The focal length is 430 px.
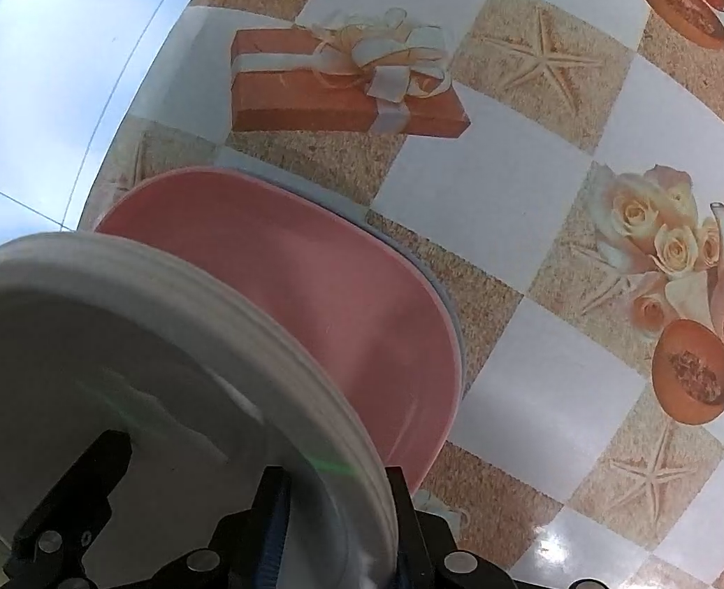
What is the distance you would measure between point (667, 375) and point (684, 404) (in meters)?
0.02

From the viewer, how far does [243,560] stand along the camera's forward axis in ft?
0.22

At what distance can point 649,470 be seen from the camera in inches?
6.06

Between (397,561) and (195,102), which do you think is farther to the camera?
(195,102)

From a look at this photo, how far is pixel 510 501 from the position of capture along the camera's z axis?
16.6cm

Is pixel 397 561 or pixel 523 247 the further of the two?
pixel 523 247

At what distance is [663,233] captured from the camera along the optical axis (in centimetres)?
14.8

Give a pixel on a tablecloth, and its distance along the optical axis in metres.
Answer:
(575,129), 0.151 metres

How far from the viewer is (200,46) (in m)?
0.17

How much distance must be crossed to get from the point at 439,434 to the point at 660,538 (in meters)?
0.14

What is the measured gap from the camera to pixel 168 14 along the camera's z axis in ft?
0.65

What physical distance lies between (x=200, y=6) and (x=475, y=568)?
0.24m

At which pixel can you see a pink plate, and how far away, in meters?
[330, 283], 0.166 meters

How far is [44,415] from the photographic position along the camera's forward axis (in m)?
0.11

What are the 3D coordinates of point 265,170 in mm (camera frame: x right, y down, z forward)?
(-38, -52, 170)

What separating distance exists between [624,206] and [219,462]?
0.595 ft

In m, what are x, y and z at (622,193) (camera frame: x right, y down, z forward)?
(0.106, -0.045, 0.150)

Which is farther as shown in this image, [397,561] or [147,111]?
[147,111]

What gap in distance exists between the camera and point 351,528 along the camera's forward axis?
8.2cm
